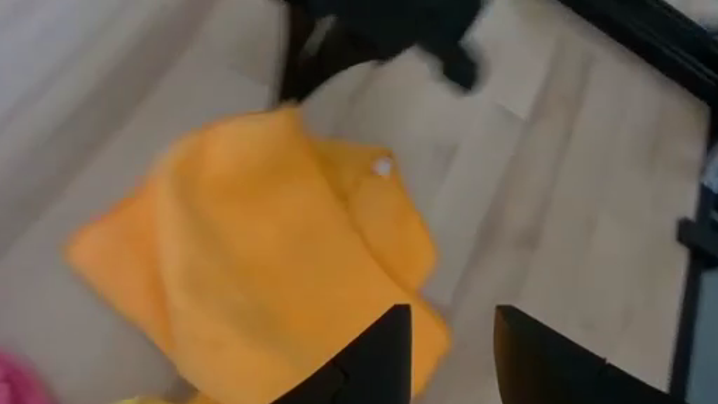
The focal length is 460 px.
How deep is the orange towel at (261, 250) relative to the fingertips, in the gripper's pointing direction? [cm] 17.6
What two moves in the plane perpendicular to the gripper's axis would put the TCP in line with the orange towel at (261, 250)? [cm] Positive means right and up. -11.1, -4.2
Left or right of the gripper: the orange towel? left
